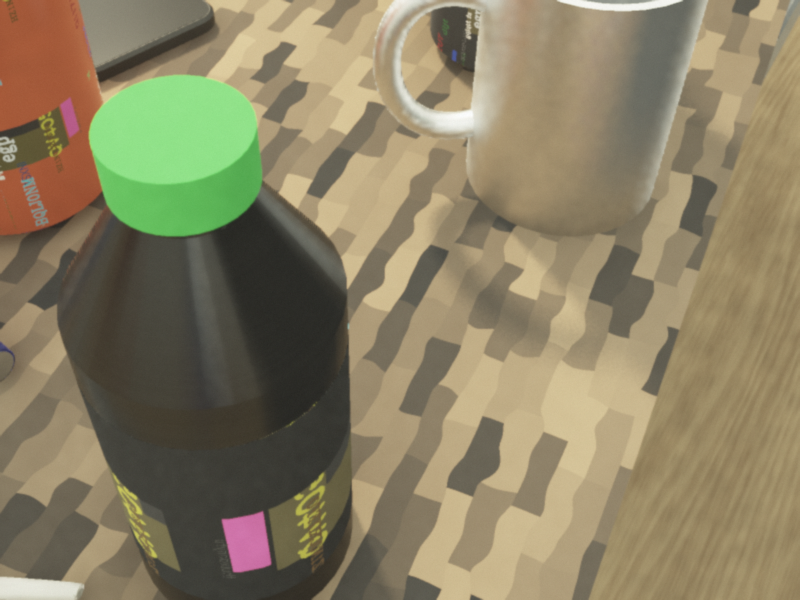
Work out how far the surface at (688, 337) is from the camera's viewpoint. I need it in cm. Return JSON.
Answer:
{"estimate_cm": 127.2}
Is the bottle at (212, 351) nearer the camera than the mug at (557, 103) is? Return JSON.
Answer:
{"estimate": true}
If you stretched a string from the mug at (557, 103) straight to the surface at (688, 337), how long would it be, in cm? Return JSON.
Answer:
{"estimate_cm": 99.0}
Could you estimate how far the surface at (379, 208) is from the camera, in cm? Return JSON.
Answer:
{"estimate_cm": 38.8}
